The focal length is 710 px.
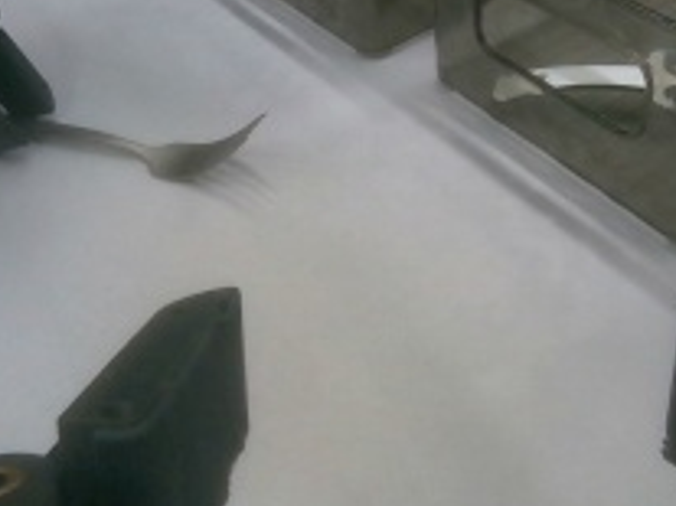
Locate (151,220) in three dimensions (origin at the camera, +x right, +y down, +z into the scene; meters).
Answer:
(-0.072, -0.012, 0.284)

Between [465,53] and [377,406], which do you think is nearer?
[377,406]

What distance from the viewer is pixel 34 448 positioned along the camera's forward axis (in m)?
0.22

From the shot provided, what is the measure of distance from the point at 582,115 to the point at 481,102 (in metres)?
0.06

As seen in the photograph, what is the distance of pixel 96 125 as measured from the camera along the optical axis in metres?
0.33

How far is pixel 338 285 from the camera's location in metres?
0.25

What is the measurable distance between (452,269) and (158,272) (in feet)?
0.35

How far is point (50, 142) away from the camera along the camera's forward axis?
0.33 meters

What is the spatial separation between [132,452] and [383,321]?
0.562 ft

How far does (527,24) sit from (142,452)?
22.6cm

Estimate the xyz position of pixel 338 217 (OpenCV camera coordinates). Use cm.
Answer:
(0.1, -1.3, 27.1)

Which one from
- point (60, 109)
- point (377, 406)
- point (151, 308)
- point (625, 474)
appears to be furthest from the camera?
point (60, 109)

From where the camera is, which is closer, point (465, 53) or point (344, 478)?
point (344, 478)

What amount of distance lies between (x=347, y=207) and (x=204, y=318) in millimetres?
187

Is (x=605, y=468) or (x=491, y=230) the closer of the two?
(x=605, y=468)

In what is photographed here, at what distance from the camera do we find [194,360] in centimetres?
8.0

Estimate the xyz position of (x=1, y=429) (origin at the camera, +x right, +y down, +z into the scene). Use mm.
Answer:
(-104, 55, 226)

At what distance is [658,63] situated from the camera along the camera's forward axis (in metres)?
0.21

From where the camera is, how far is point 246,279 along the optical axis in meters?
0.26

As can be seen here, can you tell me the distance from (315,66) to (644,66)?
17.0 cm

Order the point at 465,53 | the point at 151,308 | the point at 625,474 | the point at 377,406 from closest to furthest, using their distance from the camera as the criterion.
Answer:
the point at 625,474
the point at 377,406
the point at 151,308
the point at 465,53

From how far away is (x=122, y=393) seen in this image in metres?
0.07

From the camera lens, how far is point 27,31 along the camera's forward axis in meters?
0.40
